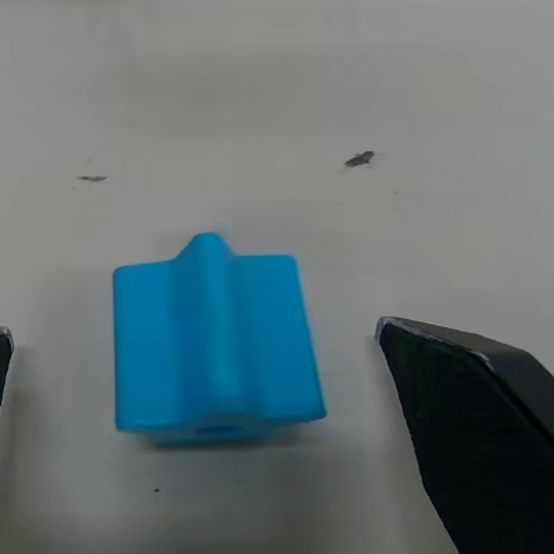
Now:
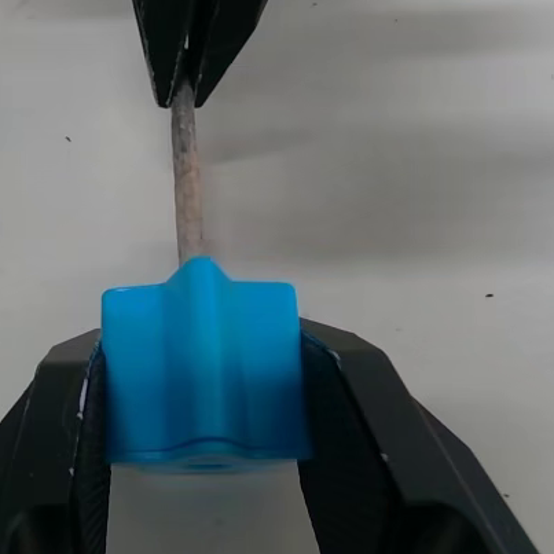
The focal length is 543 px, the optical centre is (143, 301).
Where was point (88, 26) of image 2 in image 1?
out of view
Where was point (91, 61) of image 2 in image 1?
out of view
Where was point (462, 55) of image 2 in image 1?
out of view
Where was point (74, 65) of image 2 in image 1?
out of view
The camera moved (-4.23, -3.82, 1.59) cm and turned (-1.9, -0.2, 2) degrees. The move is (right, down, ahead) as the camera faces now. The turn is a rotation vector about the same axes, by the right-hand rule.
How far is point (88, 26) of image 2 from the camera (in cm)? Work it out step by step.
Same point in image 1: out of view, so can't triangulate
Depth ≈ 13.3 cm
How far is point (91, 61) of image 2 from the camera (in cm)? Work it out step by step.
Same point in image 1: out of view, so can't triangulate
Depth ≈ 12.9 cm
